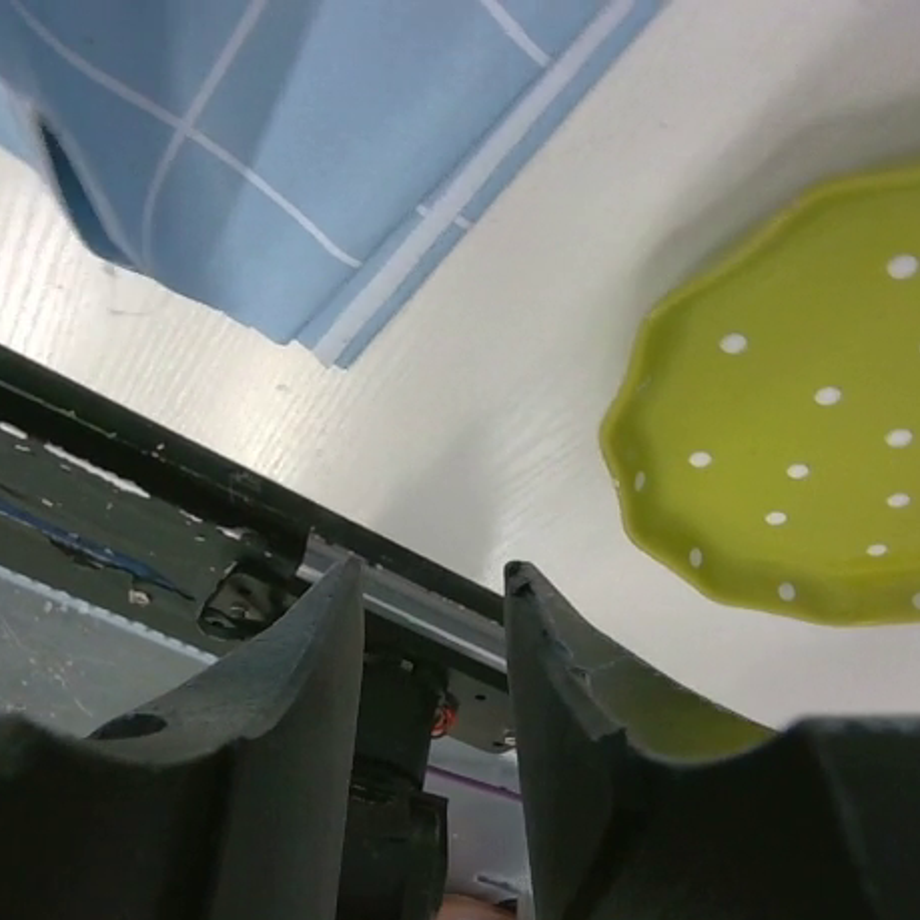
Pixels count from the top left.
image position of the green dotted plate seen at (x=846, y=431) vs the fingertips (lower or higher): Higher.
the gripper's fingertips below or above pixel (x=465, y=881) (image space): Above.
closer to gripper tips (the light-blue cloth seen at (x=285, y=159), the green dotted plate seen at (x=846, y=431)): The light-blue cloth.
